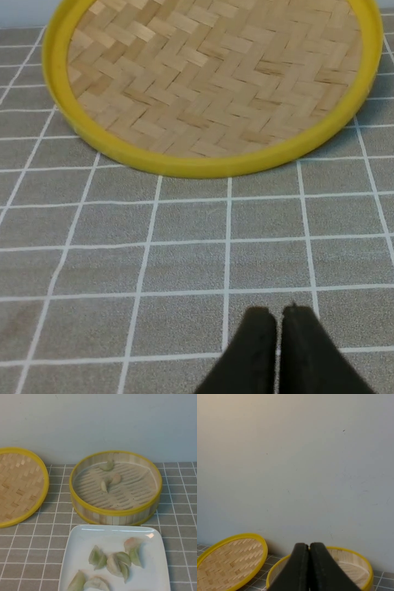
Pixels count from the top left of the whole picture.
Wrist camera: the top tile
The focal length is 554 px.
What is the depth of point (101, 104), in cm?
41.1
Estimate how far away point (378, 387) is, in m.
0.26
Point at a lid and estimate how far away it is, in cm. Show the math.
Location: (215, 73)
Opposite edges: (45, 79), (373, 79)
Apparent span = 373 - 45 = 328 px
Real span ≈ 23.9 cm
Depth = focal length * real span / apparent span = 554 * 23.9 / 328 = 40.4 cm
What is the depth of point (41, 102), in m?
0.45
